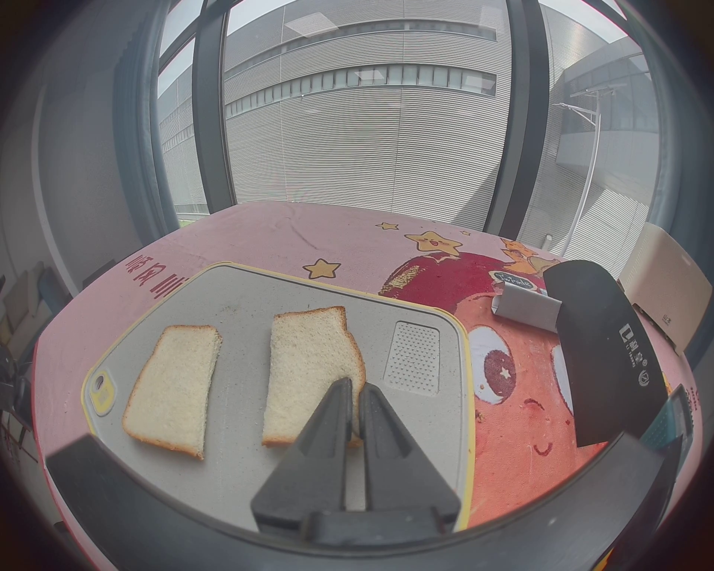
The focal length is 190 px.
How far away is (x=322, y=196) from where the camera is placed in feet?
2.796

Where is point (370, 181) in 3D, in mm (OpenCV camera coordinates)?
(53, -433, 739)

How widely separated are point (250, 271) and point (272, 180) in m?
0.954

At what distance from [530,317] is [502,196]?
597mm

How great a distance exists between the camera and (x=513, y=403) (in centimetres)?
8.4

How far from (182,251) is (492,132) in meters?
0.899

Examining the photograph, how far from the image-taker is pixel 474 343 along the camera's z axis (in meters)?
0.121

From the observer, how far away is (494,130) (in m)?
0.458

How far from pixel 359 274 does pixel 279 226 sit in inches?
7.32

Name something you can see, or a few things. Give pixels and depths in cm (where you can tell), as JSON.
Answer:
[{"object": "tan crust", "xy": [361, 366], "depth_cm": 9.3}, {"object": "black knife", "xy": [605, 349]}]

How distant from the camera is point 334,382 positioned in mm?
88

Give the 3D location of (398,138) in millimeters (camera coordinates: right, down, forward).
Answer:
(152, -549, 601)

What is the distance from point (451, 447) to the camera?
0.221 feet

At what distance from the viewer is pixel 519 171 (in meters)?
0.394

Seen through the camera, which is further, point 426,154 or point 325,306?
point 426,154

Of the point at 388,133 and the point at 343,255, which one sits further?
the point at 388,133

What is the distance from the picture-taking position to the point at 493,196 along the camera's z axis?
1.909ft

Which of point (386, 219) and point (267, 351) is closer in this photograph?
point (267, 351)
